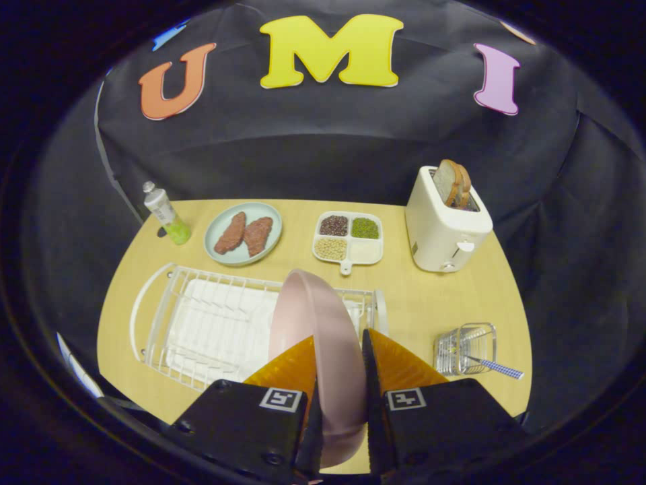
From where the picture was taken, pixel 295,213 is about 0.61 metres away.
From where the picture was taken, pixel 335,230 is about 0.54 metres away.
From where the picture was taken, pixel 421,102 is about 0.39 metres away.
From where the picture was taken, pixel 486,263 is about 0.45 metres away.
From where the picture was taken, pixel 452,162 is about 0.35 metres away.
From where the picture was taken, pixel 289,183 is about 0.65 metres away.
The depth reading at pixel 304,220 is 0.58 metres.
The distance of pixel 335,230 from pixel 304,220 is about 0.10 metres.
